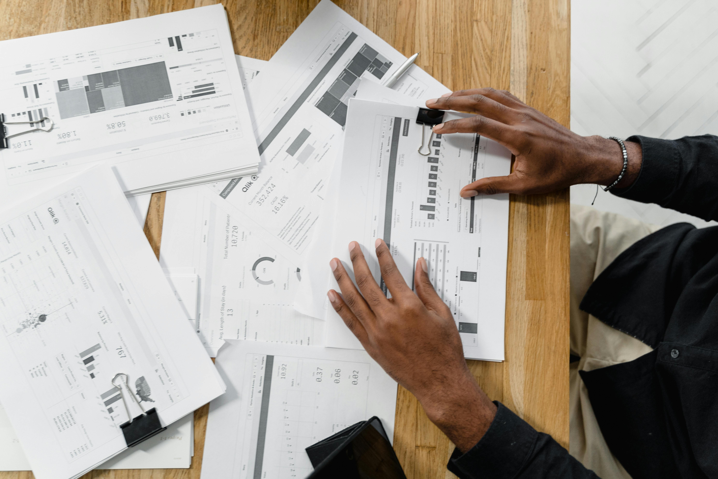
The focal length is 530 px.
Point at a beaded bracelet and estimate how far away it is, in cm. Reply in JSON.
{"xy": [624, 163], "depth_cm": 64.0}
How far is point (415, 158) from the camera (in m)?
0.64
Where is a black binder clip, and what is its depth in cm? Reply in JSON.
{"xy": [139, 421], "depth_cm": 59.1}
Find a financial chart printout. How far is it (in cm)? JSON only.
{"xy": [426, 215], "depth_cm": 63.5}
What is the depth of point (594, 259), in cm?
77.2
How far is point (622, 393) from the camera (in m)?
0.69
